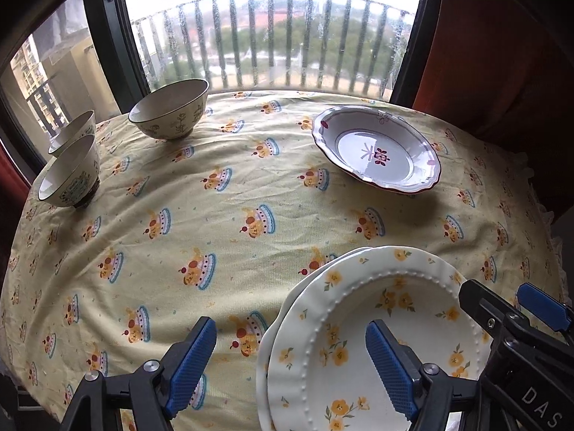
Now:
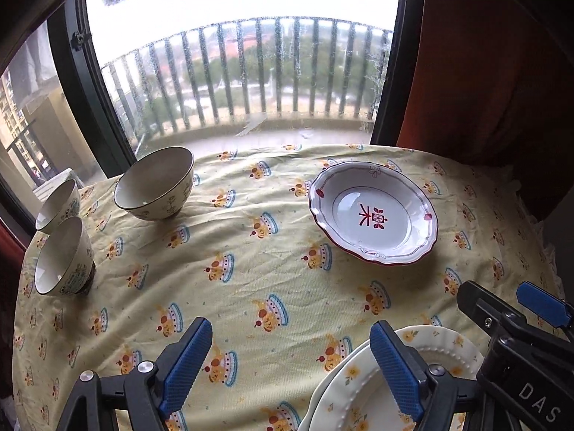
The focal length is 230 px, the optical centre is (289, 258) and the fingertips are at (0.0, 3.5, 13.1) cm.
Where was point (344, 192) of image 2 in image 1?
[350, 131]
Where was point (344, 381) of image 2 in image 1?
[323, 286]
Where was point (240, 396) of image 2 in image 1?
[210, 301]
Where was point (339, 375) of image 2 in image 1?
[318, 279]
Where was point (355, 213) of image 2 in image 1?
[357, 148]
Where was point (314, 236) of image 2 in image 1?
[314, 161]
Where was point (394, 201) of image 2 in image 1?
[399, 147]
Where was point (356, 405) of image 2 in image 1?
[335, 322]
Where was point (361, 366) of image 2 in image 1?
[344, 272]
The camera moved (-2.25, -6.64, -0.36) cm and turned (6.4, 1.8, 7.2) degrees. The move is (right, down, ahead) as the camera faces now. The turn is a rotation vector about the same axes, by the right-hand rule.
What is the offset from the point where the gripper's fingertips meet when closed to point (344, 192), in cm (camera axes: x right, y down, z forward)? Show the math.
Match in image 1: (350, 131)
Lens distortion: too large to triangulate
Estimated depth: about 31.8 cm
Right of the camera: about 8.1 cm
Down from the camera: about -9.6 cm
From the fingertips = (right, down, depth) - fingertips = (8.1, -9.6, 31.8) - (0.0, 3.5, 13.1) = (8.1, -13.1, 18.7) cm
If I closed now, would that point be between the fingertips? no
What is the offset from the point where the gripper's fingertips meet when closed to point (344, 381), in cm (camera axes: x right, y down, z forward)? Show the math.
Match in image 1: (323, 286)
Lens distortion: too large to triangulate
Estimated depth: about 16.8 cm
Right of the camera: about 4.6 cm
Down from the camera: about 10.2 cm
From the fingertips = (right, down, depth) - fingertips = (4.6, 10.2, 16.8) - (0.0, 3.5, 13.1) = (4.6, 6.7, 3.7) cm
If I closed now, would that point be between the fingertips? no
